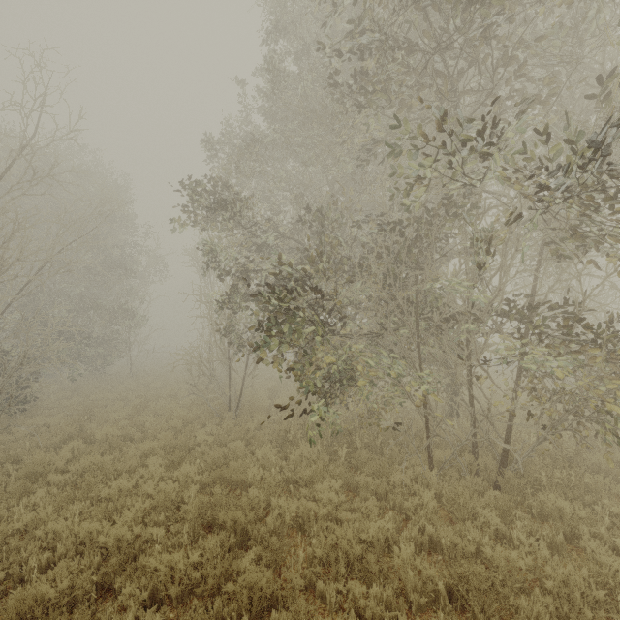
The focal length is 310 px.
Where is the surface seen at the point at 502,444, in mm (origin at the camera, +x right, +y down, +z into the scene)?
(3669, 2560, 5914)

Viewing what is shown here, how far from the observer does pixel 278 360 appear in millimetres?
6234

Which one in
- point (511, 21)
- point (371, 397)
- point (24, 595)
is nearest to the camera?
point (24, 595)

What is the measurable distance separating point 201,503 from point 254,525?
1.06 meters

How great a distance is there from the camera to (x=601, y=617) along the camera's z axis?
3.80 m

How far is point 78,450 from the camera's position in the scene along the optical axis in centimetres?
862

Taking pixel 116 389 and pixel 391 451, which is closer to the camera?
pixel 391 451

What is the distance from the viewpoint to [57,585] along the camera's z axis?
160 inches

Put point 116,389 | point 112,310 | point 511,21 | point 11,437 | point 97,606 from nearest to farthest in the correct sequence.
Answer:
point 97,606 < point 511,21 < point 11,437 < point 116,389 < point 112,310

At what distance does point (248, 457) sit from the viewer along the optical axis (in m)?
8.05

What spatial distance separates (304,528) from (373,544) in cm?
123

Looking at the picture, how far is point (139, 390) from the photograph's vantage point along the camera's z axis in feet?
54.0

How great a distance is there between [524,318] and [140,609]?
8.04 meters

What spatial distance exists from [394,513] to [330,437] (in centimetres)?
422

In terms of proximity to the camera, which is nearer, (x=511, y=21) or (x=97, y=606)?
(x=97, y=606)

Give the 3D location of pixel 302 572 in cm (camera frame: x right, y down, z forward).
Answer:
(-11, 393, 465)

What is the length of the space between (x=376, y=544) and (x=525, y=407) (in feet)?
11.4

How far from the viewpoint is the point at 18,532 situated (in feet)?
17.3

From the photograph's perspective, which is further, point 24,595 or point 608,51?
point 608,51

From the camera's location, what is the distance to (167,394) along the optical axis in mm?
15453

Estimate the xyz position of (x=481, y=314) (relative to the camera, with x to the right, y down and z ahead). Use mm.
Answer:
(3850, 98, 6941)

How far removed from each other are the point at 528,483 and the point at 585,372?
257cm

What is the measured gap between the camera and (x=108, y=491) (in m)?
6.07
